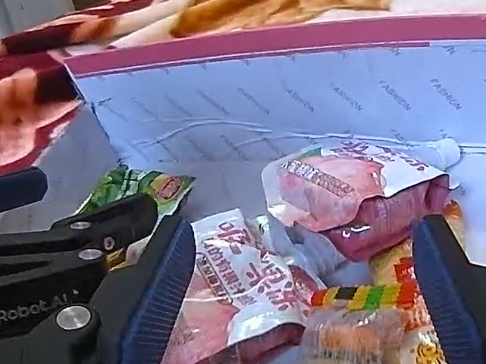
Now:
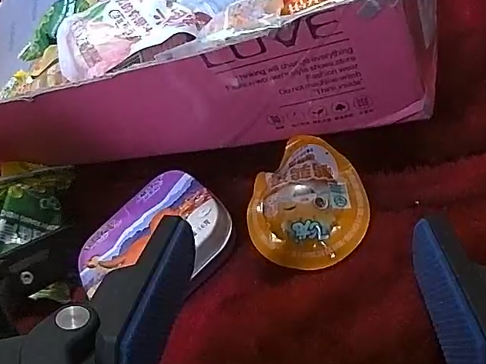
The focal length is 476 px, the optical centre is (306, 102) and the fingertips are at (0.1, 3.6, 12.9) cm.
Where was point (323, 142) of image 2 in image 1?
out of view
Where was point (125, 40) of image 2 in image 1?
[217, 305]
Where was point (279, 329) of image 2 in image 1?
out of view
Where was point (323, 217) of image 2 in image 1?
out of view
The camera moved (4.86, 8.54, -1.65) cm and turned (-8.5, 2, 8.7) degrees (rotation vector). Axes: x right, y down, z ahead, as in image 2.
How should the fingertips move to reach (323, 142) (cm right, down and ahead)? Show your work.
In image 1: out of view, so can't triangulate
Estimated depth ≈ 15.9 cm
Right of the camera = (x - centre x) * depth / focal length = (323 - 306) * 15.9 / 476 = 0.6 cm
Down from the camera = (y - centre y) * depth / focal length = (142 - 102) * 15.9 / 476 = 1.3 cm
From the fingertips = (right, down, depth) - fingertips = (0.6, 1.3, 15.9) - (0.1, 3.6, 12.9) = (0.5, -2.3, 3.0) cm
Between the fingers? no
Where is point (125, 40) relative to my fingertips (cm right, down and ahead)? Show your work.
In image 1: (217, 305)
Lens distortion: too large to triangulate
Estimated depth ≈ 19.7 cm
Right of the camera ≈ -7.9 cm
Down from the camera ≈ -2.7 cm
From the fingertips = (right, down, depth) - fingertips = (-7.9, -2.7, 19.7) - (0.1, 3.6, 12.9) = (-8.0, -6.3, 6.8) cm
Between the fingers? no
